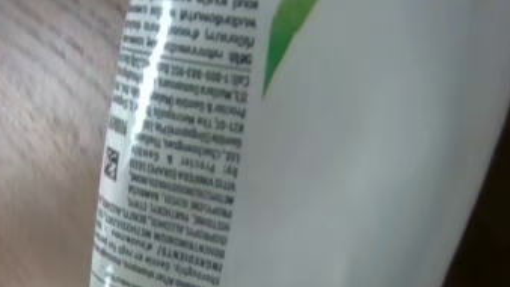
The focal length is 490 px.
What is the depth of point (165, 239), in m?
0.070
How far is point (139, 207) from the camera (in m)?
0.071
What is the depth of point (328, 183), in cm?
6.2
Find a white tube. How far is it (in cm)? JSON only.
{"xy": [320, 64], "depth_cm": 6.1}
